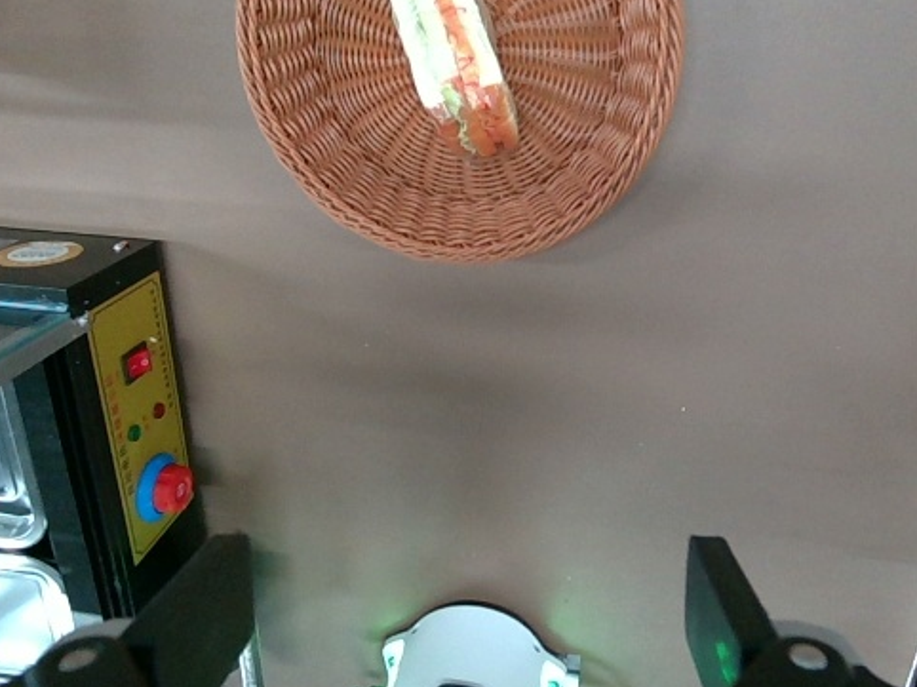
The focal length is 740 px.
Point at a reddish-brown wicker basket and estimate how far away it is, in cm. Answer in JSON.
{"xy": [297, 111], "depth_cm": 52.3}
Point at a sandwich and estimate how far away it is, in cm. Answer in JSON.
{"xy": [449, 33], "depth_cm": 43.2}
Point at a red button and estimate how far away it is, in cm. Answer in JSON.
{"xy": [137, 362], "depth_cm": 58.8}
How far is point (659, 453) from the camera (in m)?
0.644
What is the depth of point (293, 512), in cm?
71.3
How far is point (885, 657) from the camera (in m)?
0.705
